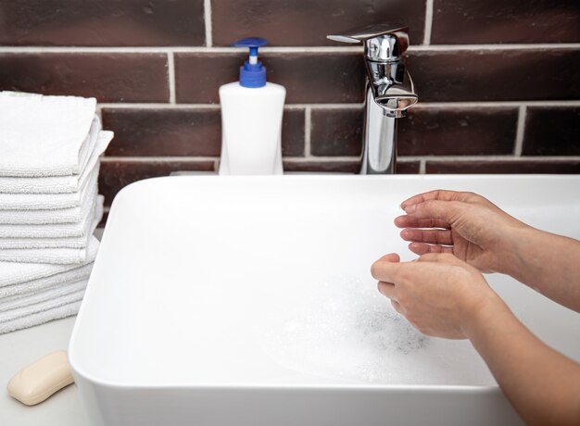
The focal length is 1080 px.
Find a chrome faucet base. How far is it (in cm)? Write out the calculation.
Pixel: (384, 93)
Opposite edges: (382, 172), (384, 24)
Span in the image = sqrt((384 - 382)**2 + (172 - 24)**2) = 148 px
Real span ~ 18.8 cm
Depth = focal length * real span / span in the image = 1080 * 18.8 / 148 = 137.2 cm
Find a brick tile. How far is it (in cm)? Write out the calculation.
Pixel: (183, 132)
Opposite edges: (104, 127), (302, 134)
Span in the image = sqrt((302 - 104)**2 + (134 - 127)**2) = 198 px
Real span ~ 28.7 cm
Depth = focal length * real span / span in the image = 1080 * 28.7 / 198 = 156.5 cm
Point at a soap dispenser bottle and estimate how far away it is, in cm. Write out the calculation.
Pixel: (251, 119)
Opposite edges: (250, 174), (253, 37)
Span in the image = sqrt((253 - 250)**2 + (174 - 37)**2) = 137 px
Real span ~ 18.8 cm
Depth = focal length * real span / span in the image = 1080 * 18.8 / 137 = 148.2 cm
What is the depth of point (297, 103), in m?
1.543
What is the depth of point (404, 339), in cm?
127.4
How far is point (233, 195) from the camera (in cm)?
146.7
